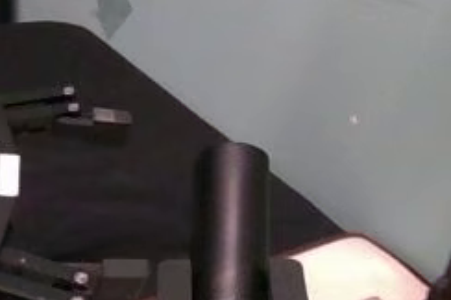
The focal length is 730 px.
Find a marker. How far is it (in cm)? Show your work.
Location: (231, 245)
Edge pixels: (192, 285), (266, 287)
Size in the image = √((266 − 192)² + (287 − 285)²) = 74 px
Real size ≈ 1.6 cm
Depth = focal length × real size / size in the image = 730 × 1.6 / 74 = 15.8 cm
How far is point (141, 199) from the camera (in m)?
0.529
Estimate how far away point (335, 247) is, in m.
0.498
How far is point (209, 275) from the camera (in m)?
0.161
